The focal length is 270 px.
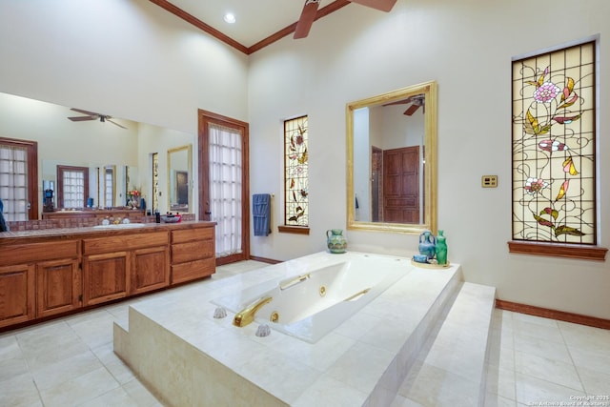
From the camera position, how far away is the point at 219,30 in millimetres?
3883

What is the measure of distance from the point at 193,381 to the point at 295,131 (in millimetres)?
3381

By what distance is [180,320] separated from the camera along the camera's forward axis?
1496 millimetres

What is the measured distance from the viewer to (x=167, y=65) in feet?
11.2

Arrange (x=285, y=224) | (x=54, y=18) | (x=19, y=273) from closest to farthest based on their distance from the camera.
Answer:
(x=19, y=273), (x=54, y=18), (x=285, y=224)

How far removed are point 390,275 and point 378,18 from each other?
2881mm

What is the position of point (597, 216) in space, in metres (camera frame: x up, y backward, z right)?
(-0.11, -2.13, 2.33)

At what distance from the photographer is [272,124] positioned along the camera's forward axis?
4.14 meters

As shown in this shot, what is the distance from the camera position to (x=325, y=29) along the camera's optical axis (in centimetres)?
354

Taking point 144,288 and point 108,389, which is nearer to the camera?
point 108,389

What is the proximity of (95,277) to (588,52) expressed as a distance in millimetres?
4683

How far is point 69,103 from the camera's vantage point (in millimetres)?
2719

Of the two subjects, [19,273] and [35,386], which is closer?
[35,386]

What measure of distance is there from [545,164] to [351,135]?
1.88m

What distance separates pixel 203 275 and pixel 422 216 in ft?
8.86

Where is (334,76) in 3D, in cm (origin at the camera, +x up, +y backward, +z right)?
(165, -347, 38)

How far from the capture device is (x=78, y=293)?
238 cm

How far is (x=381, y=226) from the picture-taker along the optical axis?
10.2 ft

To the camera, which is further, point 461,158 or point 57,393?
point 461,158

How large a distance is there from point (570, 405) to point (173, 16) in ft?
16.5

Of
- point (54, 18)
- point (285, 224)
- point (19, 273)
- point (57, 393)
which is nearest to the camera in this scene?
point (57, 393)

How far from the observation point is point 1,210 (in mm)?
2277

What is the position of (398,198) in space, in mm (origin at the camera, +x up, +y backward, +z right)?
(54, -3020, 1060)
